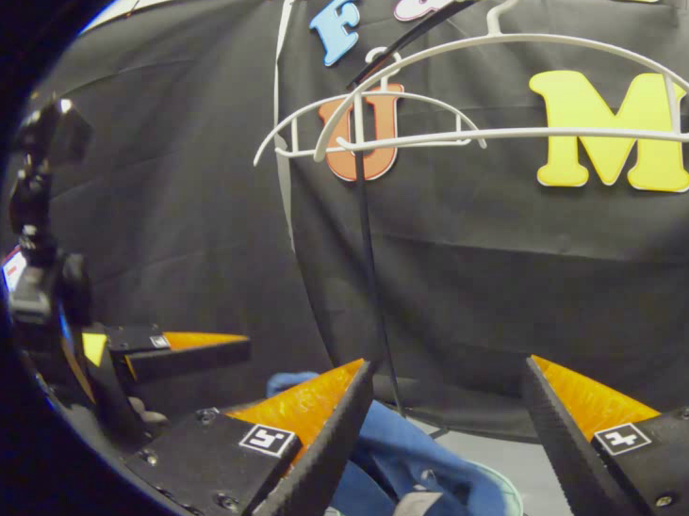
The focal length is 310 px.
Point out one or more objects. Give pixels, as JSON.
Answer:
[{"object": "laundry hamper", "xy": [512, 497]}]

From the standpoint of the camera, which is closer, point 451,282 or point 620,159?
point 620,159

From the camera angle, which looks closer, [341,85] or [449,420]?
[341,85]

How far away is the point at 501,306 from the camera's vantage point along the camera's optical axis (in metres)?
0.685

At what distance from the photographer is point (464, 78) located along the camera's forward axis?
1.774 feet

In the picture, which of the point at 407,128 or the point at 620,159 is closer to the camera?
the point at 620,159

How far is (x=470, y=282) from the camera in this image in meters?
0.717

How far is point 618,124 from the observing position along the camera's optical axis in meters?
0.353

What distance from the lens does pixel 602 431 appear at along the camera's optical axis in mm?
51

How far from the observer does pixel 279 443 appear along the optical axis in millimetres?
76

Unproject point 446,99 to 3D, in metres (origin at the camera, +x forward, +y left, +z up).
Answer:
(0.588, -0.208, 0.422)

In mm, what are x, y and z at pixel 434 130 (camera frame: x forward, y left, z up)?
(637, -194, 345)

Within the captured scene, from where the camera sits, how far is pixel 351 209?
84.7 cm

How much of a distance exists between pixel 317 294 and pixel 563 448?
1.014 m

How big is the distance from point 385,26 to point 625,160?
74.1 cm

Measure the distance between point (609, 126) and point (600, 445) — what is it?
650mm

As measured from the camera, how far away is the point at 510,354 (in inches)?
28.31

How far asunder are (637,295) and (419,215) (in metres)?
0.593
